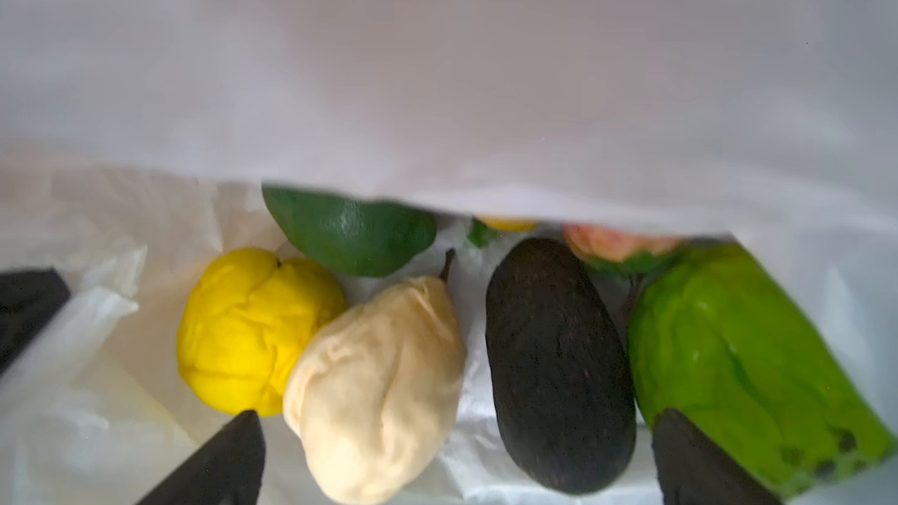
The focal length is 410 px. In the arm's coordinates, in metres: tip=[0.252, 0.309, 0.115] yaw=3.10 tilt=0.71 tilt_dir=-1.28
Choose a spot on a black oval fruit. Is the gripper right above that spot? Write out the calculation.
Black oval fruit: at (559, 369)
Where the gripper would land: (502, 388)
Offset right in the image ≈ 0.021 m
Offset up in the image ≈ 0.008 m
Image right, in the arm's axes = (cos(yaw), sin(yaw)) = (cos(3.10), sin(3.10)) = (-0.999, 0.042)
Image up, in the arm's axes = (-sin(yaw), cos(yaw)) = (-0.042, -0.999)
Move = offset right · image right + offset up · image up = 0.021 · (-0.999, 0.042) + 0.008 · (-0.042, -0.999) = (-0.021, -0.007) m
New position = tip + move = (0.252, 0.309) + (-0.021, -0.007) = (0.231, 0.302) m
Distance to move = √((-0.021)² + (-0.007)²) = 0.022 m
Lined up (within 0.02 m)? 0.022 ≥ 0.02, so no
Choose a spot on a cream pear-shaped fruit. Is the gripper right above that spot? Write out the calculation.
Cream pear-shaped fruit: at (378, 393)
Where the gripper would land: (502, 388)
Offset right in the image ≈ -0.039 m
Offset up in the image ≈ -0.001 m
Image right, in the arm's axes = (cos(yaw), sin(yaw)) = (cos(3.10), sin(3.10)) = (-0.999, 0.042)
Image up, in the arm's axes = (-sin(yaw), cos(yaw)) = (-0.042, -0.999)
Move = offset right · image right + offset up · image up = -0.039 · (-0.999, 0.042) + (-0.001) · (-0.042, -0.999) = (0.039, -0.001) m
New position = tip + move = (0.252, 0.309) + (0.039, -0.001) = (0.291, 0.308) m
Distance to move = √(0.039² + (-0.001)²) = 0.039 m
Lined up (within 0.02 m)? 0.039 ≥ 0.02, so no
